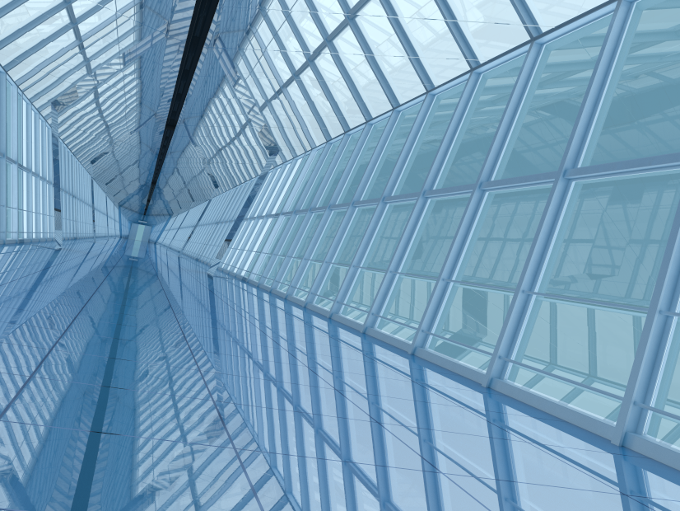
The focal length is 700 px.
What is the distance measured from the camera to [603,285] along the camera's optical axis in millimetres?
40824

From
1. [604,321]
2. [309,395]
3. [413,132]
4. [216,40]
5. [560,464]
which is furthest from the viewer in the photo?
[604,321]

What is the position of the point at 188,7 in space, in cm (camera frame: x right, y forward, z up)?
(-189, 816, 297)

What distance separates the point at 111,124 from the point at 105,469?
20.0m

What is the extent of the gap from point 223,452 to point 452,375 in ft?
15.8

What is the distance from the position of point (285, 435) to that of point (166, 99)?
11.6 m

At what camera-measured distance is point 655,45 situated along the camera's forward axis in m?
44.7

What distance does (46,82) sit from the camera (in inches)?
704

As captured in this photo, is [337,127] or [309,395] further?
[337,127]

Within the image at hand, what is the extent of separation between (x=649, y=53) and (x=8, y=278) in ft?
147

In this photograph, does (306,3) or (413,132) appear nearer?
(306,3)

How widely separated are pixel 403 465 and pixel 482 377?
13.2 ft

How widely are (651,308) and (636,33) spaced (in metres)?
44.9

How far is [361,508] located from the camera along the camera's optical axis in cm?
301

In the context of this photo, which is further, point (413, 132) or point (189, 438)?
point (413, 132)

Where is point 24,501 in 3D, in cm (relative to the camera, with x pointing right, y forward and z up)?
(-97, 244, -72)

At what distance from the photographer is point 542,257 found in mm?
7590

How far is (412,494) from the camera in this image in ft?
10.9

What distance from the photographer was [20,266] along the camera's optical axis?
39.5 feet

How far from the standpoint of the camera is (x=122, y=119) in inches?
769

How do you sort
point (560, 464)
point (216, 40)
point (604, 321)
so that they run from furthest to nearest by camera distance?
point (604, 321), point (216, 40), point (560, 464)

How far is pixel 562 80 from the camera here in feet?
135

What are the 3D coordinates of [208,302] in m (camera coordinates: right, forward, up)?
(-2.10, 11.81, -0.69)
